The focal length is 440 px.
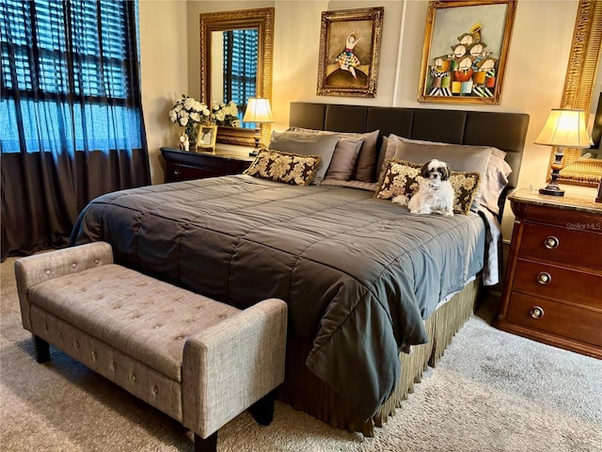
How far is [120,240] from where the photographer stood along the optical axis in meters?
2.31

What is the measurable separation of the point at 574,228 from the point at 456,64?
4.77ft

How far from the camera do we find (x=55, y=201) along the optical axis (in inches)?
147

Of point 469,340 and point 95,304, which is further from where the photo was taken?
point 469,340

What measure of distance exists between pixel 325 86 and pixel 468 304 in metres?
2.19

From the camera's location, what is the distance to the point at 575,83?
2.78 metres

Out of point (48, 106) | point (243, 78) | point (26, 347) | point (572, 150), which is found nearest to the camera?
point (26, 347)

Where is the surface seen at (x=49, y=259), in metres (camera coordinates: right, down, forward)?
(-1.21, 0.16, 2.10)

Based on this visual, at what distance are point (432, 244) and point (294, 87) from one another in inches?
100

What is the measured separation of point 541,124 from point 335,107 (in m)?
1.58

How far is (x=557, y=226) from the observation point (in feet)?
8.14

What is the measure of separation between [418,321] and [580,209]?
4.47 ft

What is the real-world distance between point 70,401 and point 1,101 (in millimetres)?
2514

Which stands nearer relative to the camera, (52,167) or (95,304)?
(95,304)

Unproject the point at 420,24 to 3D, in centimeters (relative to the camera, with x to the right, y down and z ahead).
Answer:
(91, -152, 329)

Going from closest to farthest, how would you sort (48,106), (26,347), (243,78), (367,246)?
(367,246), (26,347), (48,106), (243,78)

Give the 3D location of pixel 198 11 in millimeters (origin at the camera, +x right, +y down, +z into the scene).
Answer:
(-1053, -2188, 4449)

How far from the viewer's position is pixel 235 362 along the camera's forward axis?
59.5 inches

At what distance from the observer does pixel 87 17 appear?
3.67 meters

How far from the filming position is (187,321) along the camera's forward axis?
170 cm

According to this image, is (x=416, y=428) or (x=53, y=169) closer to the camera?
(x=416, y=428)

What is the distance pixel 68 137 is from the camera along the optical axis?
12.1 feet

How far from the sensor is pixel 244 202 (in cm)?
246
